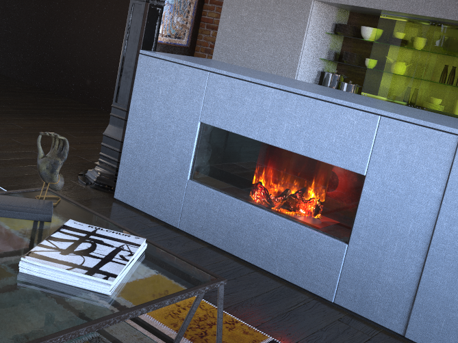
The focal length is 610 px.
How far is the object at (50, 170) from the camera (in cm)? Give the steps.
Opposite edges: (54, 132), (45, 199)
Real span ≈ 20.8 cm
Apparent span = √((54 − 45)² + (199 − 132)²) = 68 px
Distance = focal length × real span ÷ apparent span = 610 × 20.8 ÷ 68 = 186.6 cm
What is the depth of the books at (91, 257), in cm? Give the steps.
Opposite edges: (19, 270), (146, 243)
Real span ≈ 32.3 cm
Apparent span = √((146 − 19)² + (270 − 243)²) = 130 px
Distance = focal length × real span ÷ apparent span = 610 × 32.3 ÷ 130 = 151.6 cm
